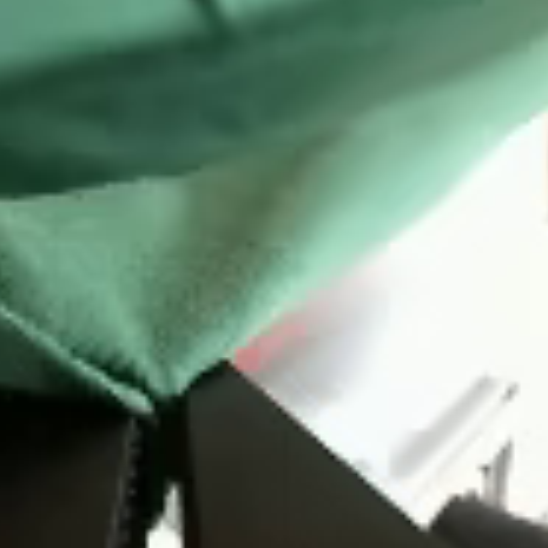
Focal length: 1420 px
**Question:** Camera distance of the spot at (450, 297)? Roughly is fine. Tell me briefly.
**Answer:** From the lens, the spot at (450, 297) is about 829 mm away.

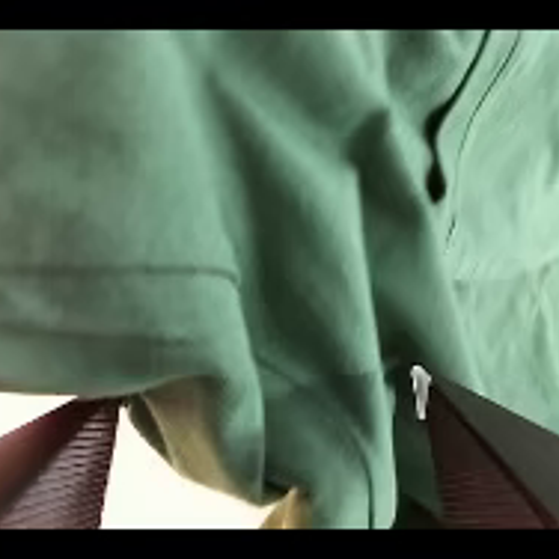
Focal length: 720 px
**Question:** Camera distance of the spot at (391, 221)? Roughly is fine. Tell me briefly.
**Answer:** From the lens, the spot at (391, 221) is about 197 mm away.

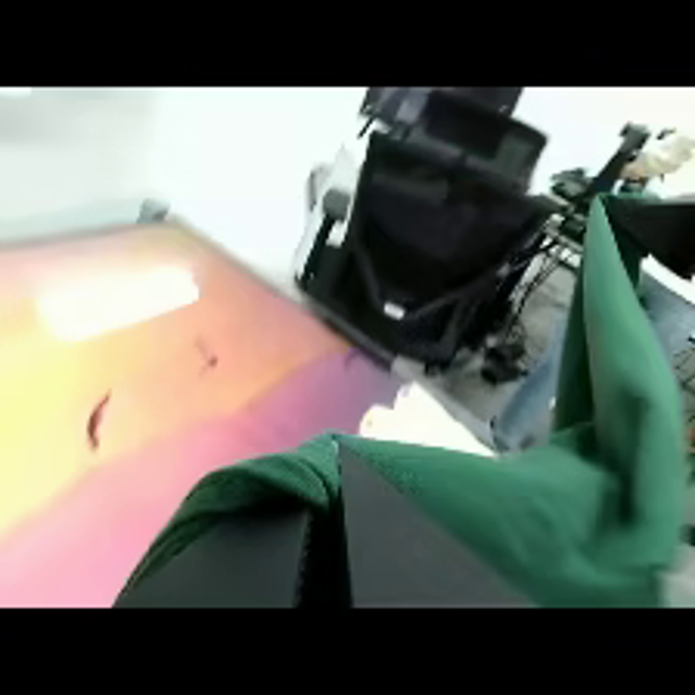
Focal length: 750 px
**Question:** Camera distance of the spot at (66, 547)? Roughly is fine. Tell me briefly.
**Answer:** From the lens, the spot at (66, 547) is about 790 mm away.

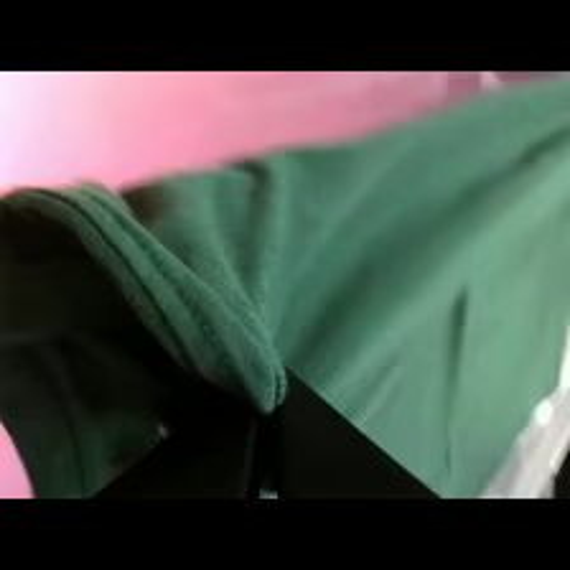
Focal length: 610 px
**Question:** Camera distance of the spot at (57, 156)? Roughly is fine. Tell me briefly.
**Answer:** From the lens, the spot at (57, 156) is about 189 mm away.

